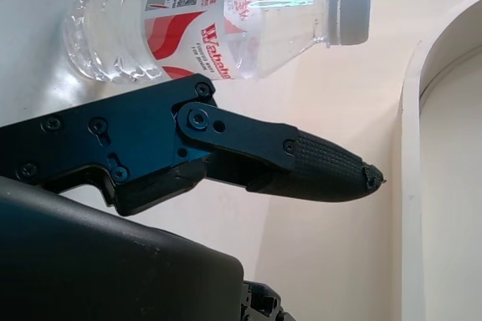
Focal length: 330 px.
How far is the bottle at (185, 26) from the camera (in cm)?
18.5
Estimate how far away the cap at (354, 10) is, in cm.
14.9
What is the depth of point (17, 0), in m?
0.17
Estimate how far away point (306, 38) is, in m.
0.17
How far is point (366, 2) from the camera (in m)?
0.15
